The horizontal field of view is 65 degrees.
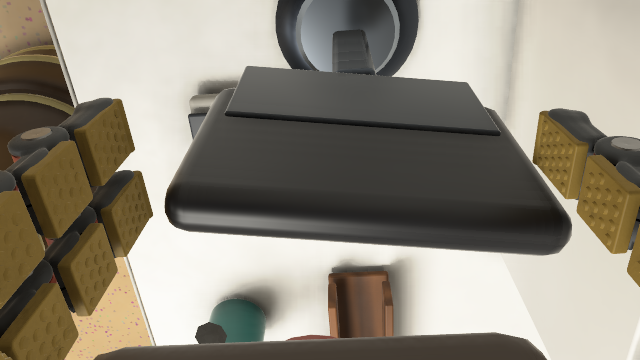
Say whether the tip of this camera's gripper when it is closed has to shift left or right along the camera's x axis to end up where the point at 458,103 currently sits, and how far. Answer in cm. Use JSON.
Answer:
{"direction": "right", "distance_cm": 5.7}

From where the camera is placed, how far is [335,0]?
352mm

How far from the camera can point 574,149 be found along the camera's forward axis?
0.457 ft

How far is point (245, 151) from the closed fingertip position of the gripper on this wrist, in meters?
0.031

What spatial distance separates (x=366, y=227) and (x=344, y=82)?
0.330 feet

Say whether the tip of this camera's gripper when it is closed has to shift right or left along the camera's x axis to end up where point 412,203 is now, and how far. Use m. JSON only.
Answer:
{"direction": "right", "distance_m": 0.024}

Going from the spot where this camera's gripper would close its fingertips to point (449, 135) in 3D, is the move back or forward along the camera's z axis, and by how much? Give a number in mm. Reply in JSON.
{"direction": "forward", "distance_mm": 29}

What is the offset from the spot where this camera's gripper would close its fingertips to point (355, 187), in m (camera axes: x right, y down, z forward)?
(0.007, 0.013, -0.010)

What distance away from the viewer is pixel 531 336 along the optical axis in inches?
21.59

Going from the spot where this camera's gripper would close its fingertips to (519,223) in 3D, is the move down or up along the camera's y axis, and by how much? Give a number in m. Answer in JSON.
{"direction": "down", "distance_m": 0.024}

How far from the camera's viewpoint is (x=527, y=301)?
39.6 centimetres

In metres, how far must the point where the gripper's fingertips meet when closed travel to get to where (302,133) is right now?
0.025

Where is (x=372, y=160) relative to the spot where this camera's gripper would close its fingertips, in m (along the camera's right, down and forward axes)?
(0.014, 0.004, 0.007)

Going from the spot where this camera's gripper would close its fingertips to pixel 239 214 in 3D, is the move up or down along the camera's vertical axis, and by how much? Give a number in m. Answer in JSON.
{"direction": "down", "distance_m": 0.021}

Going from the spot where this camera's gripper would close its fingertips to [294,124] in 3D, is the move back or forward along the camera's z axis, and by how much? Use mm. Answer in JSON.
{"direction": "forward", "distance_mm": 28}

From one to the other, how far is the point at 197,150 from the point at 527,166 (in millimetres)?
117

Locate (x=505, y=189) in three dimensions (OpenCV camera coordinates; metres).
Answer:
(0.061, 0.003, 0.165)

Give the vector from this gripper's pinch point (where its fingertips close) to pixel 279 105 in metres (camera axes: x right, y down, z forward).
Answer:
(-0.021, -0.020, 0.037)

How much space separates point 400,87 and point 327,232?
10.5cm

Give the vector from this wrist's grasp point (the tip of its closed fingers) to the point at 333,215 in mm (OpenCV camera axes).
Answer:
(0, 22, -16)
